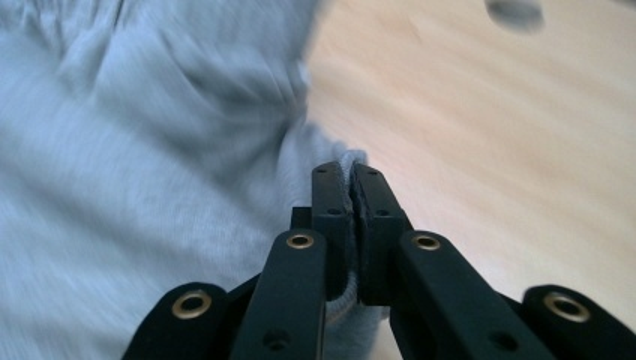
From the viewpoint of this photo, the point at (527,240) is 18 centimetres away.
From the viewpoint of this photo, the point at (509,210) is 18 centimetres away.
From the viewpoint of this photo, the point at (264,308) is 5 centimetres away.
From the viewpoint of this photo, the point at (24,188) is 16 centimetres away.
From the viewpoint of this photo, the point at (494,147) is 20 centimetres away.
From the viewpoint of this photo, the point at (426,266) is 6 centimetres away.
